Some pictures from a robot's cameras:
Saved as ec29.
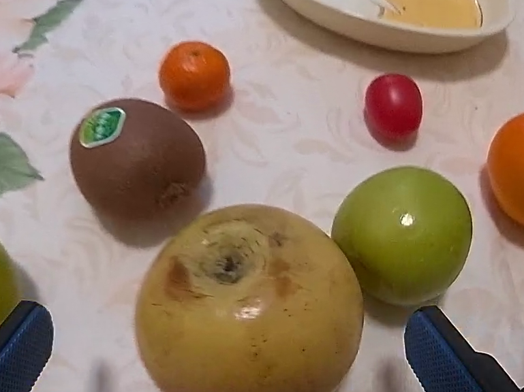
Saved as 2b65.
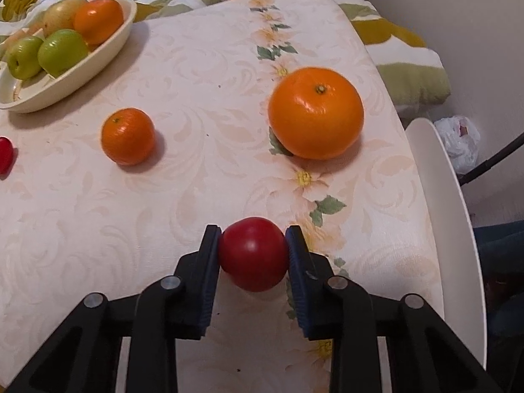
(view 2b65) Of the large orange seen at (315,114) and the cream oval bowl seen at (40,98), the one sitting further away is the cream oval bowl.
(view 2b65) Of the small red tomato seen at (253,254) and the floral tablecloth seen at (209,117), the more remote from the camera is the floral tablecloth.
